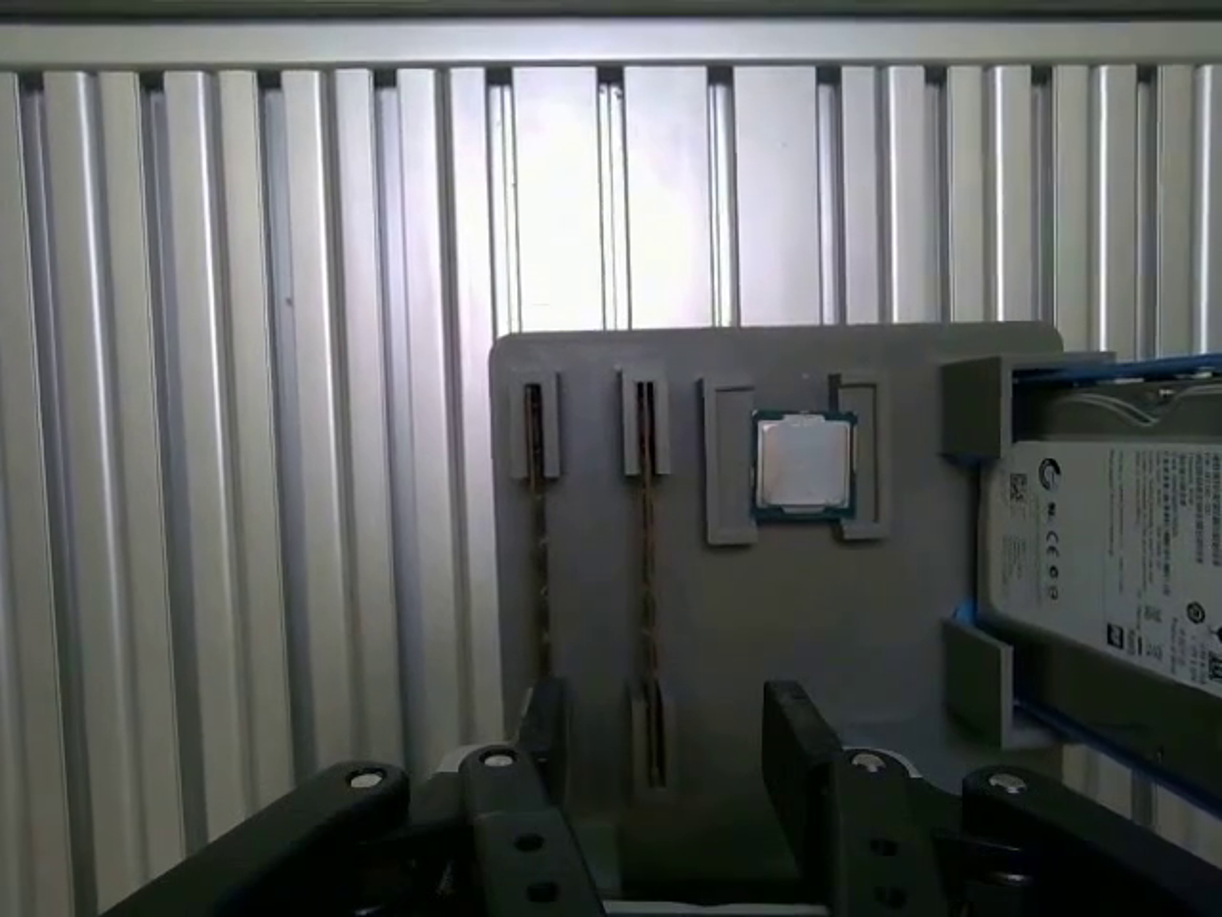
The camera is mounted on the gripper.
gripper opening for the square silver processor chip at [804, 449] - 3 centimetres
